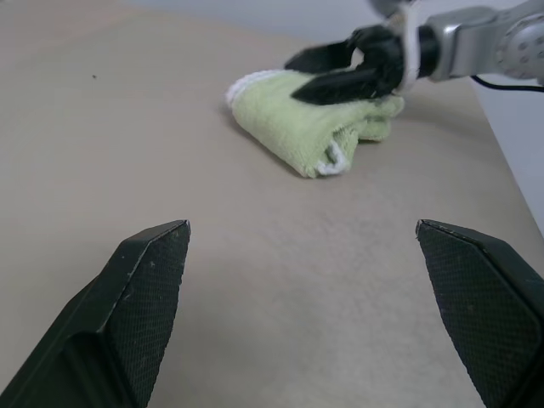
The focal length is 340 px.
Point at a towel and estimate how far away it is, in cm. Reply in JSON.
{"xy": [314, 138], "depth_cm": 25.8}
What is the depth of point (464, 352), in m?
0.077
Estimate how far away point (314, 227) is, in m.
0.235
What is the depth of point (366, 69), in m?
0.282
